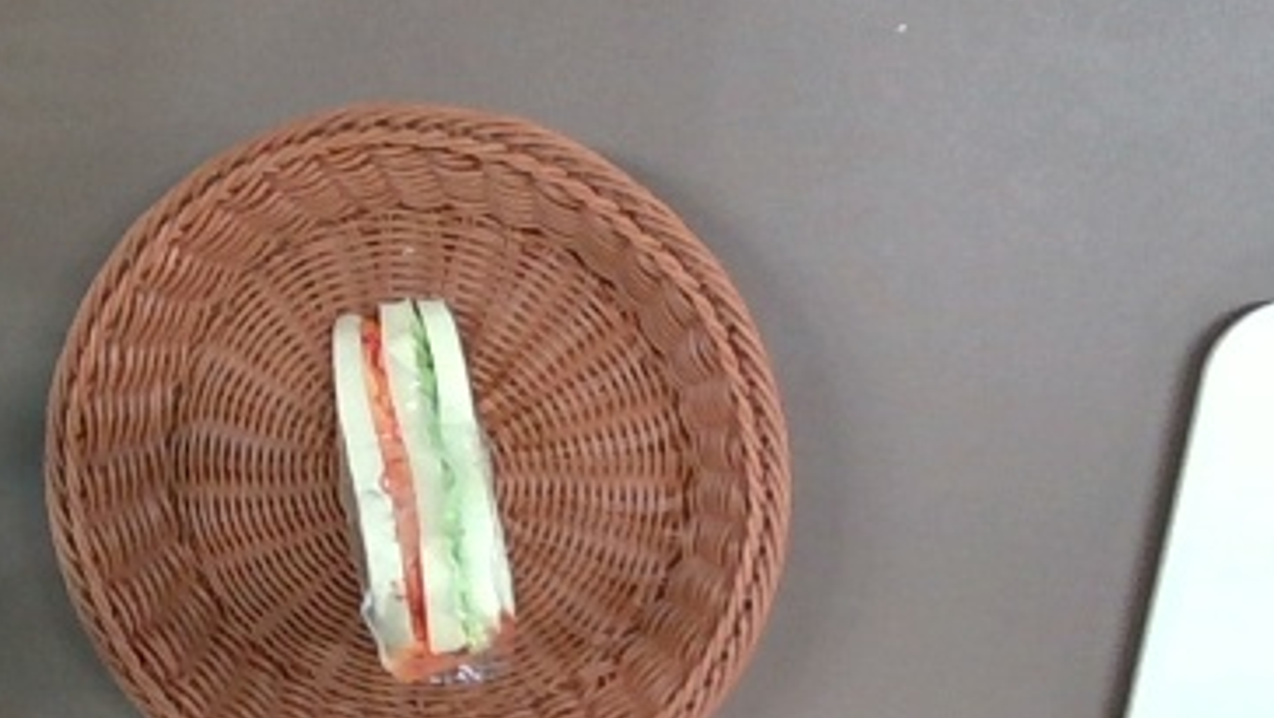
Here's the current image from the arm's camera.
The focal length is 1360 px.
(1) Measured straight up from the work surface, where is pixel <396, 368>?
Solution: Its height is 52mm.
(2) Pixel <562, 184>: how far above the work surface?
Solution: Its height is 53mm.
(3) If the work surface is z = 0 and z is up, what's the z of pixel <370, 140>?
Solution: It's 50mm up.
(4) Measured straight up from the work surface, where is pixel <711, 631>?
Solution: Its height is 52mm.
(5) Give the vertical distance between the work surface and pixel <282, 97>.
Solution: It's 0mm up.
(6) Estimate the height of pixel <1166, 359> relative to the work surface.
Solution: It's 0mm up.
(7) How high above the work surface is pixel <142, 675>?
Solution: Its height is 51mm.
